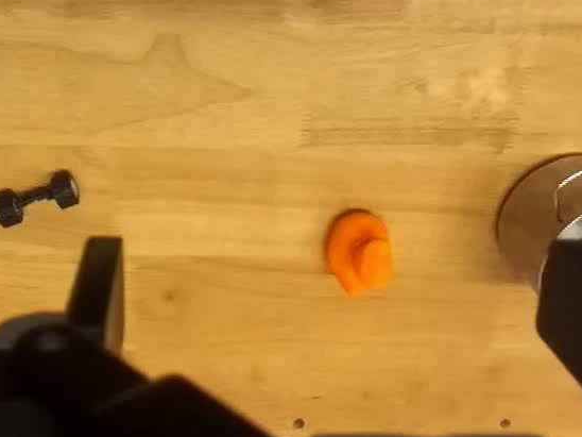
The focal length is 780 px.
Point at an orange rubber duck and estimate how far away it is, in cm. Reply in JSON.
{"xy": [359, 253], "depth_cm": 47.9}
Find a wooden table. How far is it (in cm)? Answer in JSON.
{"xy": [161, 84], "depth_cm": 45.9}
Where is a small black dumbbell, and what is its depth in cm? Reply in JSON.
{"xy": [37, 197], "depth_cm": 48.0}
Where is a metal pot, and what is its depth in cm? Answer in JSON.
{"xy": [543, 208], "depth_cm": 47.2}
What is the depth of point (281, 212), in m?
0.499
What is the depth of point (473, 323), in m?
0.547
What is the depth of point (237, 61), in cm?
45.5
